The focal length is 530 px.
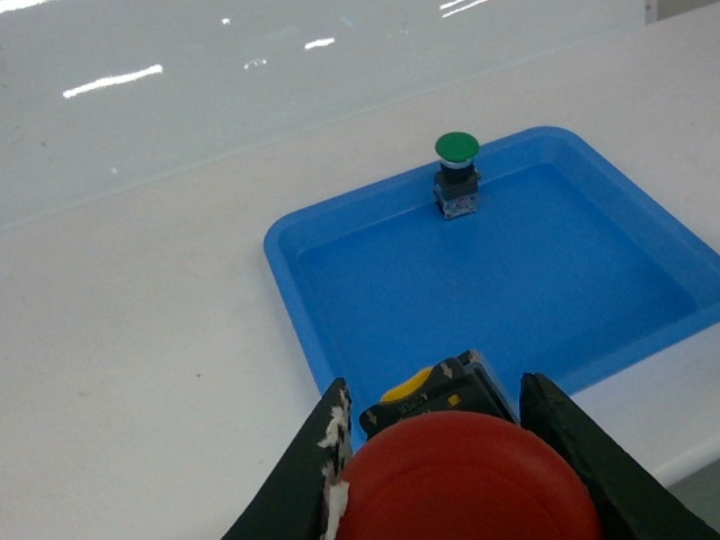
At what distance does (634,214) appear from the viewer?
0.460 meters

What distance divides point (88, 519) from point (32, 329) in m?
0.200

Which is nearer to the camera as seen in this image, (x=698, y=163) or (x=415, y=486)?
(x=415, y=486)

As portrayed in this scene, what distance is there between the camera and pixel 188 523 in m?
0.361

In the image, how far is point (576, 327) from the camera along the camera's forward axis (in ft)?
1.355

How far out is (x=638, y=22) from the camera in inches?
28.68

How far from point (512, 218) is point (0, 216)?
0.544m

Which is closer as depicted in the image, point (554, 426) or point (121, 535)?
point (554, 426)

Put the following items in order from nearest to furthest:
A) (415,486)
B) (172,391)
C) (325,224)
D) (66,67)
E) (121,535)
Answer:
(415,486) < (121,535) < (172,391) < (325,224) < (66,67)

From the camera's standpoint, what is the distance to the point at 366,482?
0.235ft

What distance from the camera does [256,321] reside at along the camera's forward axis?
46.0cm

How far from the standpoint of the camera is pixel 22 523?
37.7cm

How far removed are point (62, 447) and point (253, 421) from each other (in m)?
0.147

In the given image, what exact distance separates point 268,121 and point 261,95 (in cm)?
3.1

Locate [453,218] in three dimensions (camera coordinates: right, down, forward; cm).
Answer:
(9.0, -5.0, 50.6)

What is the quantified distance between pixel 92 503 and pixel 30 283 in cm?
25.0

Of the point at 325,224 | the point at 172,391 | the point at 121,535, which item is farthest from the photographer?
the point at 325,224

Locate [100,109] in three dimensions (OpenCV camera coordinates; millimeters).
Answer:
(-276, -172, 582)

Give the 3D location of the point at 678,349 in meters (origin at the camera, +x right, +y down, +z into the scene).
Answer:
(0.246, 0.061, 0.390)

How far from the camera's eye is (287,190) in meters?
0.570

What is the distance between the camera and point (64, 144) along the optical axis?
23.06 inches

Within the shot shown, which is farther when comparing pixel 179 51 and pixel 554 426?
pixel 179 51

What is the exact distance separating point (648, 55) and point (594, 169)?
0.294 m
